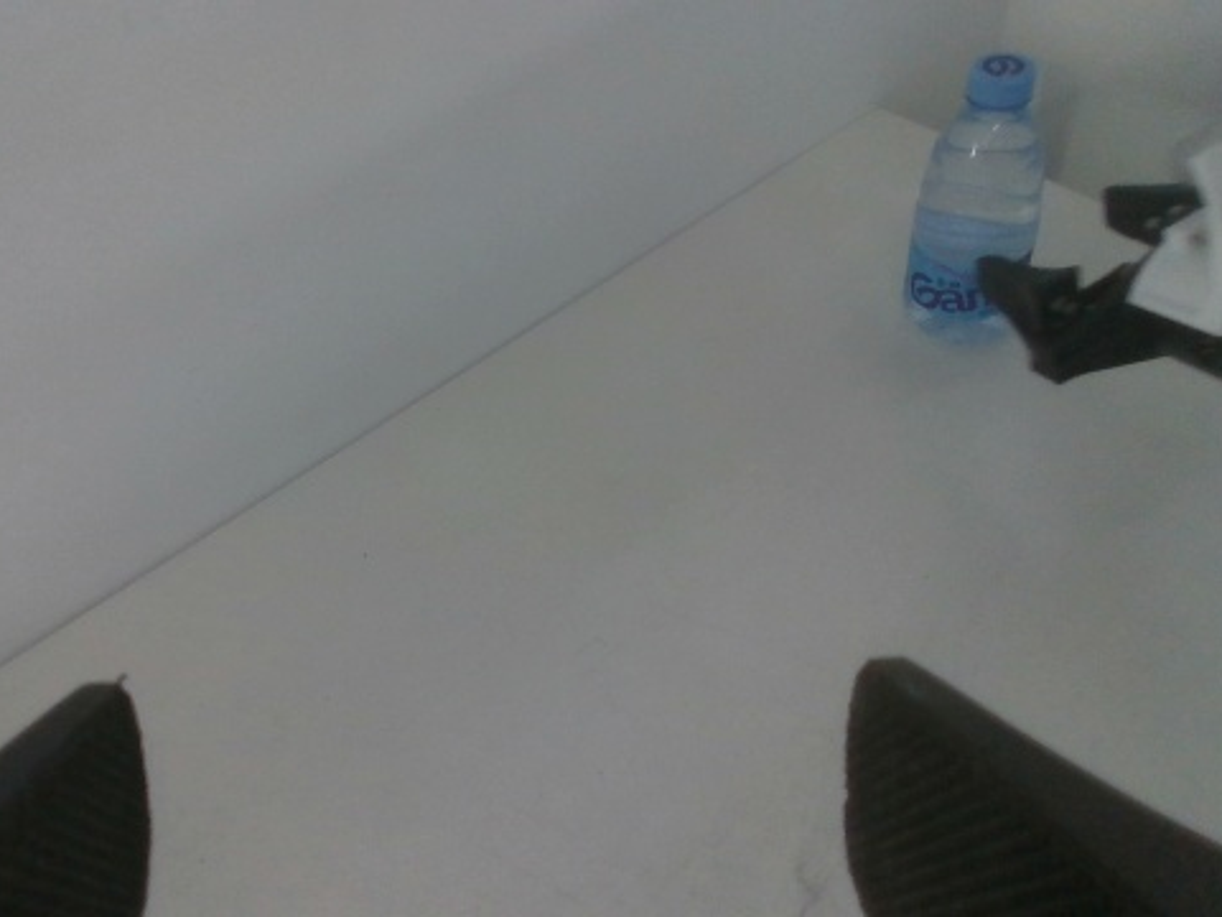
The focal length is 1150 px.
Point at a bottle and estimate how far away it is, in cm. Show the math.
Position in the image: (983, 174)
Opposite edges: (952, 342), (1009, 55)
Size in pixels = √((1009 - 952)² + (342 - 55)²) = 293 px
Actual size ≈ 16.4 cm
Distance from the camera = focal length × actual size / size in pixels = 1150 × 16.4 / 293 = 64.4 cm
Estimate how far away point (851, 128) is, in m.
0.847
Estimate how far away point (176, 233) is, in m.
0.573
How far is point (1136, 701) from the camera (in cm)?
51.7
